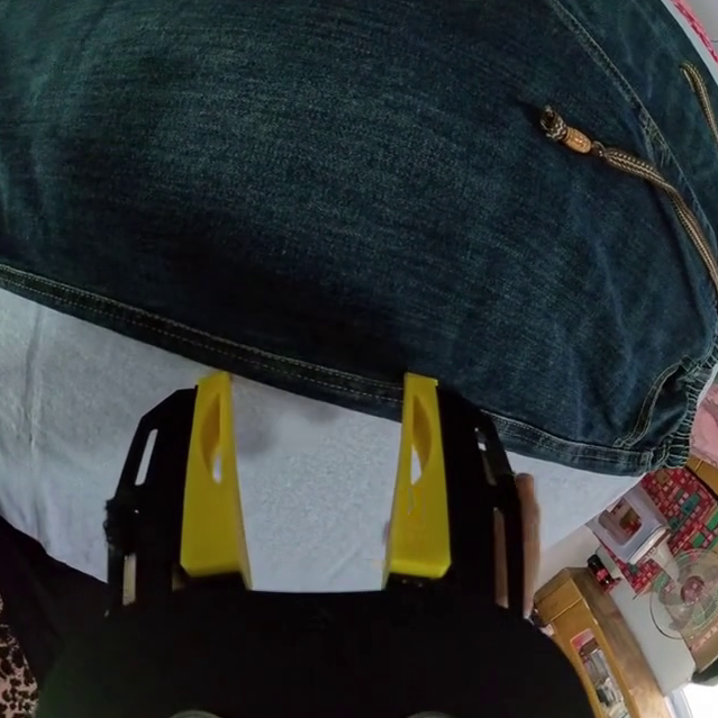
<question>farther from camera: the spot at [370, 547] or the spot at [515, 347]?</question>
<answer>the spot at [370, 547]</answer>
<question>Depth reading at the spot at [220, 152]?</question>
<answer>about 114 mm</answer>
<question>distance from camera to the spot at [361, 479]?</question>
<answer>about 188 mm</answer>
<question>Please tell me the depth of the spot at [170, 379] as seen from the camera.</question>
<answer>about 150 mm</answer>
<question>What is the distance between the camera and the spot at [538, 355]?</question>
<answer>about 161 mm</answer>
